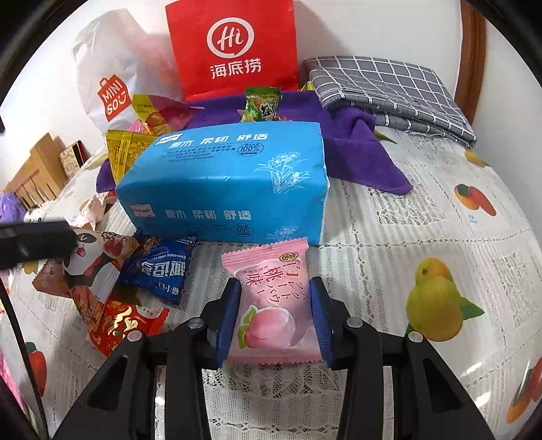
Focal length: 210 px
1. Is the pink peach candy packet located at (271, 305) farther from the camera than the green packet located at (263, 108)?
no
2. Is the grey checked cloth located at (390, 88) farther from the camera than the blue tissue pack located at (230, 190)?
yes
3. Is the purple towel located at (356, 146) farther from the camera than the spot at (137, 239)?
yes
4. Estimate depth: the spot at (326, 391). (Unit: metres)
0.082 metres
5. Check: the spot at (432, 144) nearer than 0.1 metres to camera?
no
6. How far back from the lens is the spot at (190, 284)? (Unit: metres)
0.131 metres
